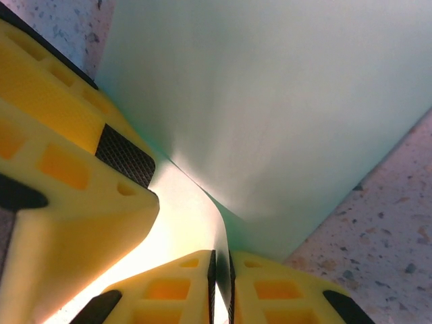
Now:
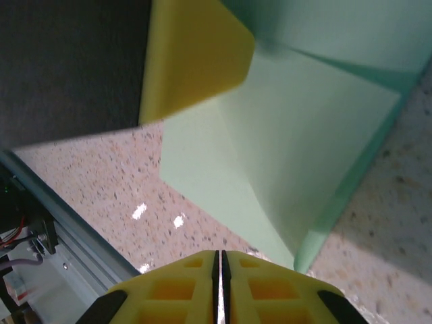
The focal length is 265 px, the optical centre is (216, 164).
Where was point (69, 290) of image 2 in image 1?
out of view
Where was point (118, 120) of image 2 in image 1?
moved
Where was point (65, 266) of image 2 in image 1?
out of view
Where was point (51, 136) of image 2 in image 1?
moved
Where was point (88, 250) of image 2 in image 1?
out of view
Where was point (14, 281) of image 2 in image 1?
out of view
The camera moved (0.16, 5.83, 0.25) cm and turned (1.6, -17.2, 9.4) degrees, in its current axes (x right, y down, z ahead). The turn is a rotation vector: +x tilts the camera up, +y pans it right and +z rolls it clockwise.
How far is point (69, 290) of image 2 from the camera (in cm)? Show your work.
Same point in image 1: out of view, so can't triangulate
Depth by eye ≈ 39.2 cm
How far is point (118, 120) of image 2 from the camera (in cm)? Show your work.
Same point in image 1: it moved, so can't triangulate
Depth by eye ≈ 6.1 cm
